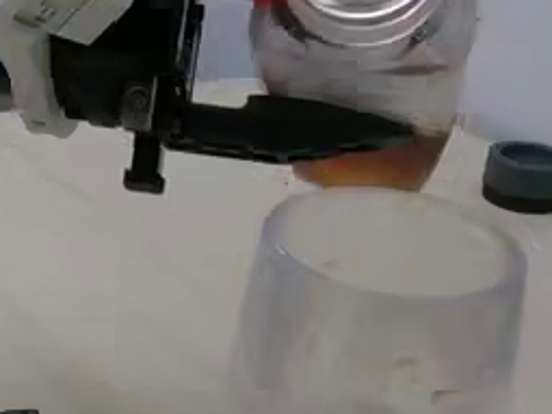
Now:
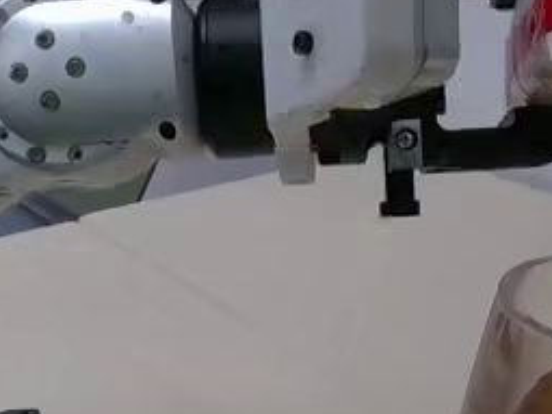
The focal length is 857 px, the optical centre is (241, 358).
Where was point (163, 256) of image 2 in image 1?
[76, 162]
